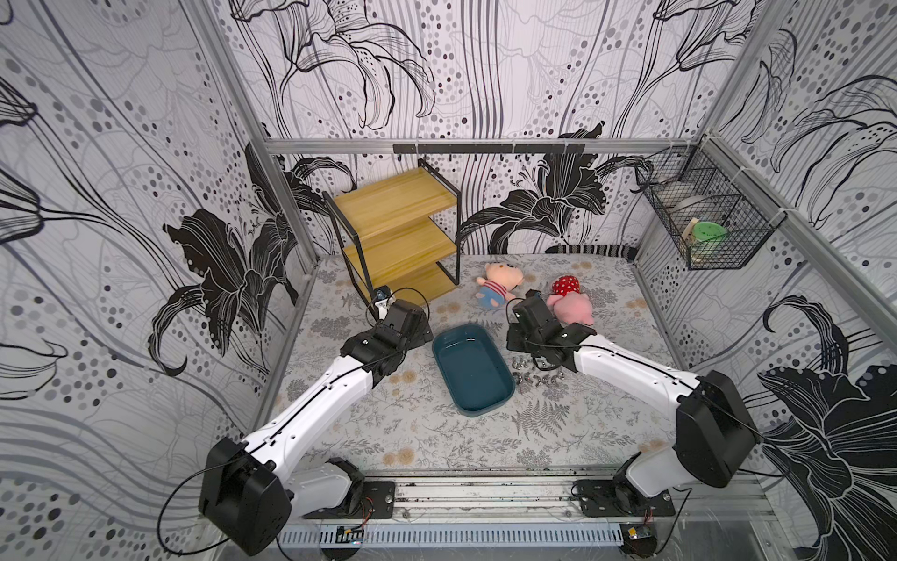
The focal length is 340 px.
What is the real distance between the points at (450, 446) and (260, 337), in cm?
60.5
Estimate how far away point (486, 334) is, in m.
0.952
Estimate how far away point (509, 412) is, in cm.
88.3
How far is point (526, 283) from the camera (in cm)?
116.0
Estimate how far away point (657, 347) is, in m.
1.003
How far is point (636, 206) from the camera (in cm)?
112.5
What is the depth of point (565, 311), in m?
1.002
